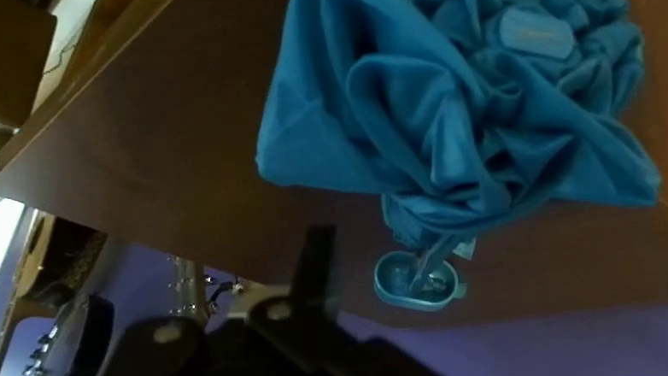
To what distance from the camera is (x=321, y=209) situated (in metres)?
0.376

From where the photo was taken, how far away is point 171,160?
348 millimetres

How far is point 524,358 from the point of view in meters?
0.521

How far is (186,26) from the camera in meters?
0.239

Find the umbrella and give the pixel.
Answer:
[453,113]

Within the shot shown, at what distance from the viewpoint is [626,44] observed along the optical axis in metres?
0.167

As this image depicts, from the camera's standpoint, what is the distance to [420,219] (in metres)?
0.216

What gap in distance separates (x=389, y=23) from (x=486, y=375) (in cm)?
45.0

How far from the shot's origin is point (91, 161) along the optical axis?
371mm

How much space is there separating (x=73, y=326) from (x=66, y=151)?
99.6 cm

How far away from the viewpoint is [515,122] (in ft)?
0.539

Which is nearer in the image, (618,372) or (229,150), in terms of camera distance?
(229,150)

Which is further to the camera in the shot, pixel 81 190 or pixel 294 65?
pixel 81 190

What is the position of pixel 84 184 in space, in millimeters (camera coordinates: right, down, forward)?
(-153, -3, 404)

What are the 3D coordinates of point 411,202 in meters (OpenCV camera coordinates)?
(0.026, 0.005, 0.211)

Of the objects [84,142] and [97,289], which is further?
[97,289]

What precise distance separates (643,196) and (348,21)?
93mm

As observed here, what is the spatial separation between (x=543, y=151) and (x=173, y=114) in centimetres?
19.3
